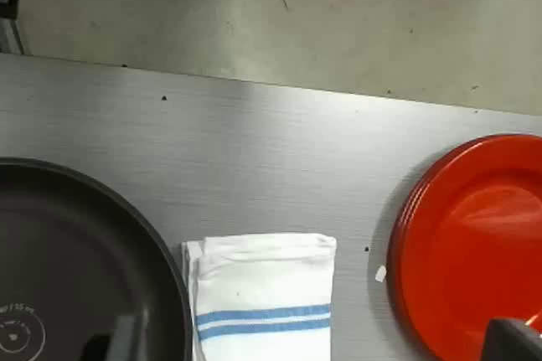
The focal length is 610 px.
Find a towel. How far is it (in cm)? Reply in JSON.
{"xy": [259, 275], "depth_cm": 56.9}
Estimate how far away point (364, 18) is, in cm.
151.2
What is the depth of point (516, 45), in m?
1.60
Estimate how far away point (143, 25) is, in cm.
140.7
